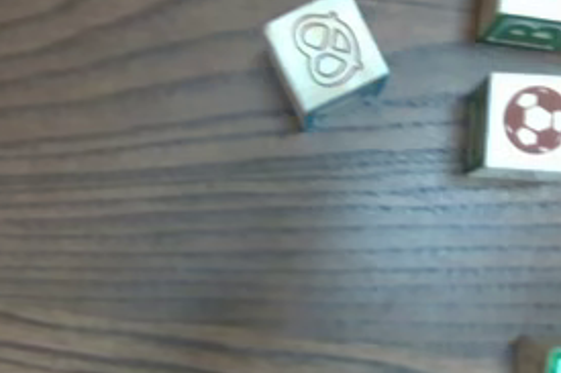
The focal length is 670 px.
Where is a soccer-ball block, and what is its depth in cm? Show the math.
Location: (527, 104)
Endpoints: (526, 176), (530, 76)
Size in pixels = sqrt((530 - 526)**2 + (176 - 76)**2) = 100 px
Real size ~ 3.1 cm
Distance from the camera = focal length * real size / size in pixels = 670 * 3.1 / 100 = 20.8 cm
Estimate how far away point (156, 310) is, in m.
0.233
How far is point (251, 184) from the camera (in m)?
0.233
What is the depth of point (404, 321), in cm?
23.3
